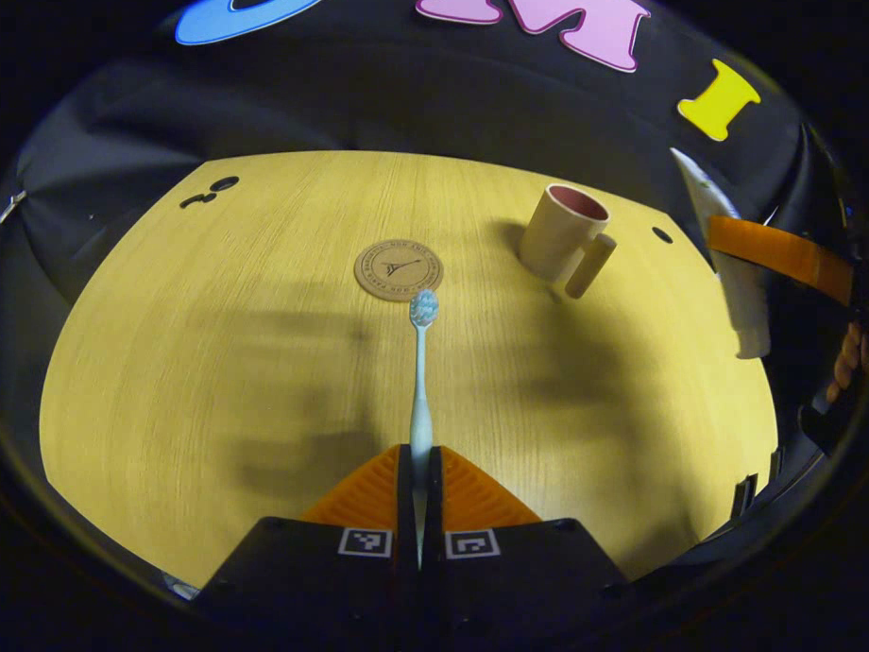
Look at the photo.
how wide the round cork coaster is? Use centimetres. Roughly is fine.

To grasp the round cork coaster, the gripper must open about 9 cm.

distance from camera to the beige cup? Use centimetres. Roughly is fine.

The camera sees the beige cup at a depth of 28 cm.

